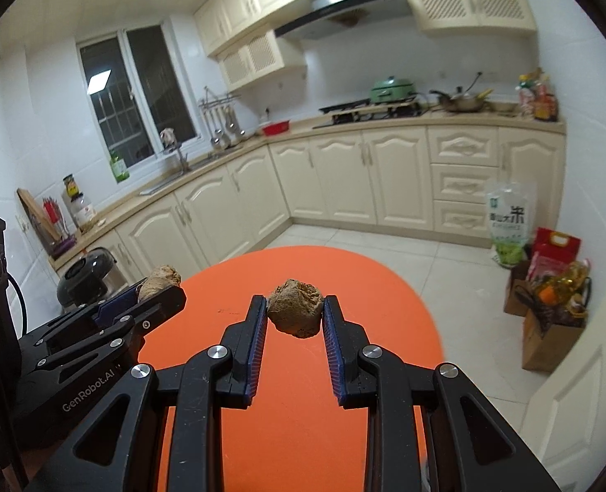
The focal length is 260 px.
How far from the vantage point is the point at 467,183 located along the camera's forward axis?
3.877 ft

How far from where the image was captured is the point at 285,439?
21.3cm

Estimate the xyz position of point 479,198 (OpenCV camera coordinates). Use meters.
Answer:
(1.001, -0.262, 1.177)

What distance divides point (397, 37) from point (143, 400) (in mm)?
2073

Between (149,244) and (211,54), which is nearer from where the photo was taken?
(149,244)

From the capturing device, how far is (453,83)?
125.5 cm

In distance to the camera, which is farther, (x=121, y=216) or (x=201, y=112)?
(x=201, y=112)

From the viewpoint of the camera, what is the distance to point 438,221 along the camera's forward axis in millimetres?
1433

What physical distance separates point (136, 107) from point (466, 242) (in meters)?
2.729

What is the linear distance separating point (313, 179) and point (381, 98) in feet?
2.586

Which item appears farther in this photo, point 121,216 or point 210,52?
point 210,52

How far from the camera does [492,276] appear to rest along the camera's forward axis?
1134mm

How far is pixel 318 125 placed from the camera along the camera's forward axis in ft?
5.473

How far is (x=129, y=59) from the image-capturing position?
1408 millimetres

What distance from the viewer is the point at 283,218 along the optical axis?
85.54 inches

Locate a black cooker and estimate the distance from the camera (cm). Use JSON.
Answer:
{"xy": [88, 277], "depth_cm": 61.4}

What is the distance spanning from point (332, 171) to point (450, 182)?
2.631ft

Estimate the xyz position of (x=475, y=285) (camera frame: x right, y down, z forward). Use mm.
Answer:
(926, 215, 1138)
